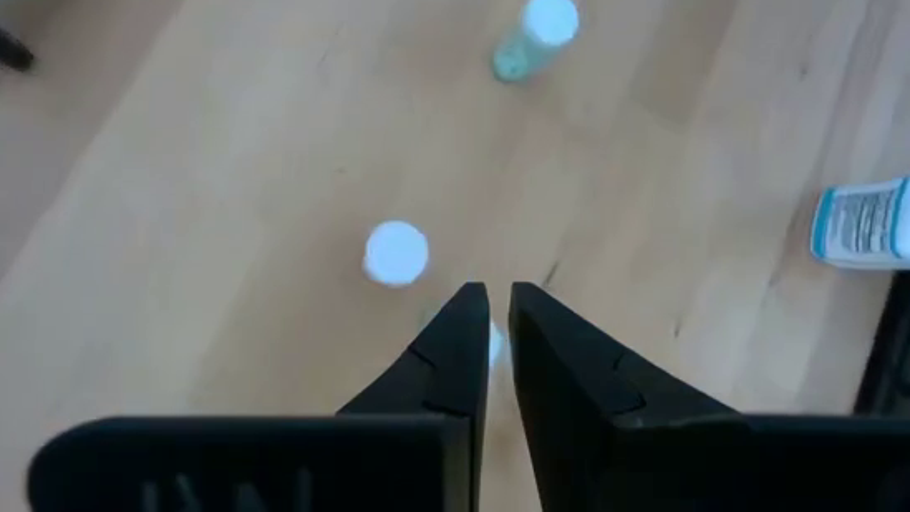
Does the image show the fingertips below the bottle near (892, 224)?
Yes.
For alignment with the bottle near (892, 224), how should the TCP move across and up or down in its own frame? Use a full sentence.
The alignment correction needed for the bottle near (892, 224) in the gripper frame is 24.0 cm right and 4.9 cm down.
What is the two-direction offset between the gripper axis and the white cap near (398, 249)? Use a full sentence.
In the end effector's frame, pointing the fingers straight at the white cap near (398, 249) calls for a shift of 3.0 cm left and 3.3 cm down.
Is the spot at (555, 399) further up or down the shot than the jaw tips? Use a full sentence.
The spot at (555, 399) is further down in the shot.
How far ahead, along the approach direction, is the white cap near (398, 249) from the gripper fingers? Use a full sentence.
Ignoring sideways offset, the white cap near (398, 249) is ahead of the fingertips along the tool axis by 11.0 cm.
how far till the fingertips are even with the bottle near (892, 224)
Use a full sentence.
Only counting the approach direction, the bottle near (892, 224) is forward of the fingertip plane by 18.4 cm.
